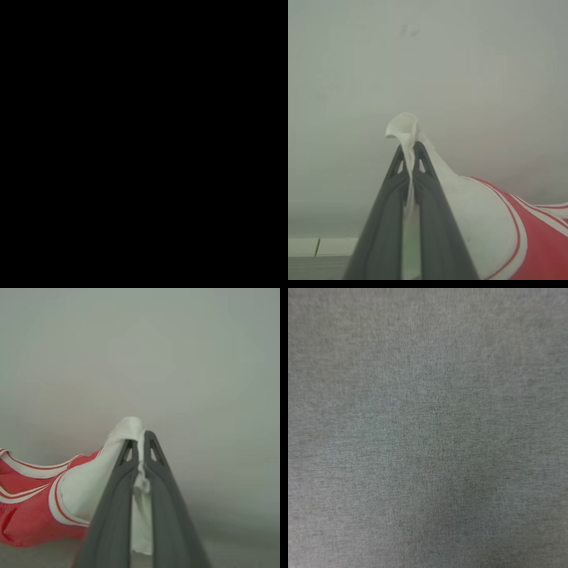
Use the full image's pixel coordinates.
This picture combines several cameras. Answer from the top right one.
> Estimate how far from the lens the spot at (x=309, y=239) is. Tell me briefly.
The spot at (x=309, y=239) is at a depth of 0.420 m.
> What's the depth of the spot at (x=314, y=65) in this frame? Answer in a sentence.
The distance between the lens and the spot at (x=314, y=65) is 0.233 m.
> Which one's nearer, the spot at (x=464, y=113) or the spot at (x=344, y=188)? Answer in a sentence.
Of the spot at (x=464, y=113) and the spot at (x=344, y=188), the lower depth value goes to the spot at (x=464, y=113).
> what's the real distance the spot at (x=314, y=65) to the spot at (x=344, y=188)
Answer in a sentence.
Measured in 3D, the distance from the spot at (x=314, y=65) to the spot at (x=344, y=188) is 0.217 m.
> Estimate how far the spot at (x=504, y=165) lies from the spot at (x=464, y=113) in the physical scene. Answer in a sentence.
The spot at (x=464, y=113) and the spot at (x=504, y=165) are 0.139 m apart.
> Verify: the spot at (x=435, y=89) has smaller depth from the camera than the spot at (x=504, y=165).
Yes
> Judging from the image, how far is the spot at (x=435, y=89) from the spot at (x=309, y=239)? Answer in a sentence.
The actual distance between the spot at (x=435, y=89) and the spot at (x=309, y=239) is close to 0.440 m.
